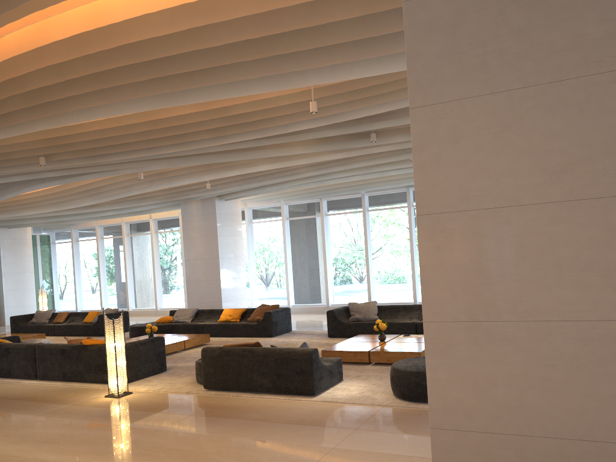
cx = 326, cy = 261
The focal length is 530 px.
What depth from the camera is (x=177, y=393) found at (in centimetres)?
711

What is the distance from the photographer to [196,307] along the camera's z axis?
15432 mm

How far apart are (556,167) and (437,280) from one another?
87cm

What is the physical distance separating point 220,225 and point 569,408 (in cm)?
1321

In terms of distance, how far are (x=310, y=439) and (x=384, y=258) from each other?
11.1 meters

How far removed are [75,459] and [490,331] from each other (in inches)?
154

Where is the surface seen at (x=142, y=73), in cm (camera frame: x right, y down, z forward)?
(-195, -199, 564)

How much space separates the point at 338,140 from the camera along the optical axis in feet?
29.0

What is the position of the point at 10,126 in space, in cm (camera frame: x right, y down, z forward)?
(-410, -176, 691)

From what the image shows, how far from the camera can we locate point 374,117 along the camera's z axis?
25.4 ft

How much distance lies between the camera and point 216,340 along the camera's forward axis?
38.5 ft

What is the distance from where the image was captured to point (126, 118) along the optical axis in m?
7.90

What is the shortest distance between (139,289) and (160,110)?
1343 centimetres

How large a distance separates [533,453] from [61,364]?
7.52 metres

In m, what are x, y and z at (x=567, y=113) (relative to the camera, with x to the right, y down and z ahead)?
(1.25, -0.76, 2.76)

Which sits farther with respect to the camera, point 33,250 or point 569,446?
point 33,250

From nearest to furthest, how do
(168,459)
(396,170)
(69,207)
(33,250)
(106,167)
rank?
1. (168,459)
2. (106,167)
3. (396,170)
4. (69,207)
5. (33,250)

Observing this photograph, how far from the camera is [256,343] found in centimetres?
684

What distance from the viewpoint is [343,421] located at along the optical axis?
17.7ft

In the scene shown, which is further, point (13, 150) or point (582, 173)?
point (13, 150)

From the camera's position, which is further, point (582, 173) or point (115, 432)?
point (115, 432)

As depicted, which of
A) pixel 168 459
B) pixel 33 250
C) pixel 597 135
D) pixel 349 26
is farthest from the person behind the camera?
pixel 33 250

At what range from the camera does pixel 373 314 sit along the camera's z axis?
11.1m
